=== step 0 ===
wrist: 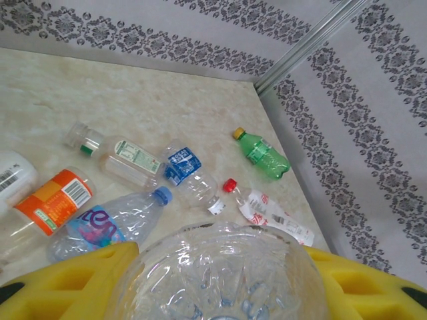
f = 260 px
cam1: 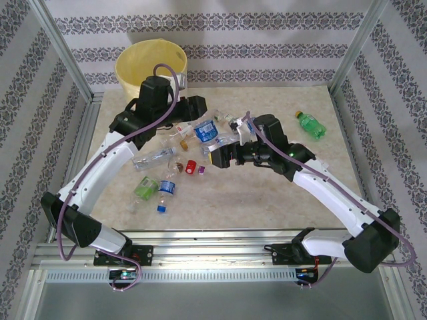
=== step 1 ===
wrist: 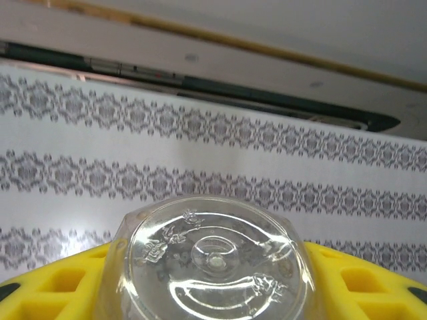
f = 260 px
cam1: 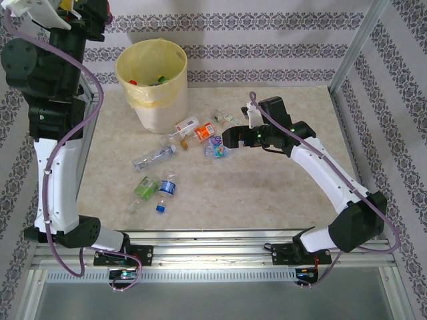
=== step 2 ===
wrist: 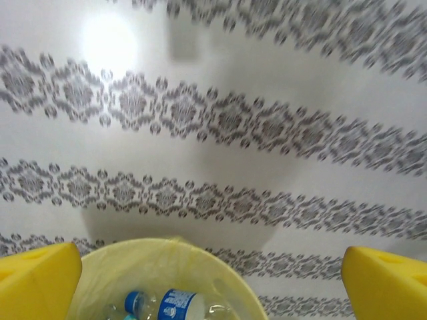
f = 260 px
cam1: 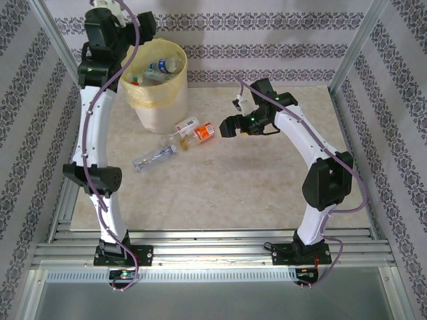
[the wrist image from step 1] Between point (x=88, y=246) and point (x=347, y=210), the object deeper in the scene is point (x=347, y=210).
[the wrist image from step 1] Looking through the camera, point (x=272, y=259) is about 87 mm away.
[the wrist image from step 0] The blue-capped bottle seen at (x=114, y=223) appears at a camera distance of 371 mm.
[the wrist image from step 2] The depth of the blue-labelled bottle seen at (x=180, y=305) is 344 mm.
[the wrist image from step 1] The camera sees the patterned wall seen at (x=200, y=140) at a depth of 572 mm.
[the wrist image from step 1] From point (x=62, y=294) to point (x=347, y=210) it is 716 mm.
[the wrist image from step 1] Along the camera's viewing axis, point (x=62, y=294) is 61 mm out.
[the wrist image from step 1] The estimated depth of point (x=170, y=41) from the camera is 2328 mm.
